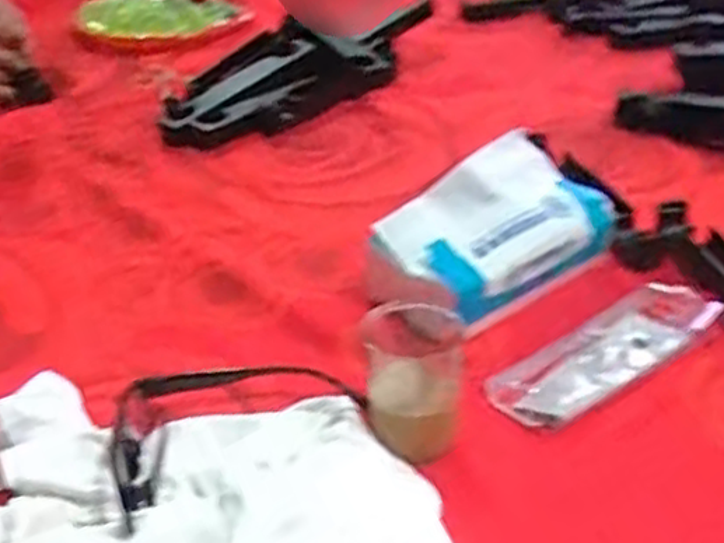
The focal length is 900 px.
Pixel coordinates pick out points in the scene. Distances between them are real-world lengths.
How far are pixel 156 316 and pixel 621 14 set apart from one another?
2.333 feet

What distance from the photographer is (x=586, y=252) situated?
629 mm

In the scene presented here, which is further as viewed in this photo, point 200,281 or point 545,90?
point 545,90

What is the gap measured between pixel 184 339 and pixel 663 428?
1.034ft

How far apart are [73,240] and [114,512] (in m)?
0.36

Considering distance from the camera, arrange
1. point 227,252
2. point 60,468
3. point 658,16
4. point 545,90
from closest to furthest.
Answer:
1. point 60,468
2. point 227,252
3. point 545,90
4. point 658,16

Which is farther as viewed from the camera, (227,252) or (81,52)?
(81,52)

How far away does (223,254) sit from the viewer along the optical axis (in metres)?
0.69

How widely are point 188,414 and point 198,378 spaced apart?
0.03 m

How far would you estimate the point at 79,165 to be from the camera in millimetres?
854

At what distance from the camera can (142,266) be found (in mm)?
682

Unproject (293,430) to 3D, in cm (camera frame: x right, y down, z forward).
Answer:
(-3.8, 8.8, 49.6)

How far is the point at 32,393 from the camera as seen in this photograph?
0.48 metres

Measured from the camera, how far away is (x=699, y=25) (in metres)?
1.01

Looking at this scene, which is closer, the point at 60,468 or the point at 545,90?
the point at 60,468

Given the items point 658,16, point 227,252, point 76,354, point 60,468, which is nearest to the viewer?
point 60,468

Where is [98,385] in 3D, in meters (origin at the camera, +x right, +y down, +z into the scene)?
(-0.170, 0.074, 0.581)

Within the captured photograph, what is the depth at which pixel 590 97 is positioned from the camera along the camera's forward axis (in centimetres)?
92.6

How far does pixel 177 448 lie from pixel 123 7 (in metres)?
0.77

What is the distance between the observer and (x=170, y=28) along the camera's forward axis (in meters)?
1.06

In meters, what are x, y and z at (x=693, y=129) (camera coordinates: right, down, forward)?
(0.290, -0.124, 0.794)

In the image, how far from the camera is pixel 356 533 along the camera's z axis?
16.78 inches

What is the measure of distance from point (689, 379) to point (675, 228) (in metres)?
0.15
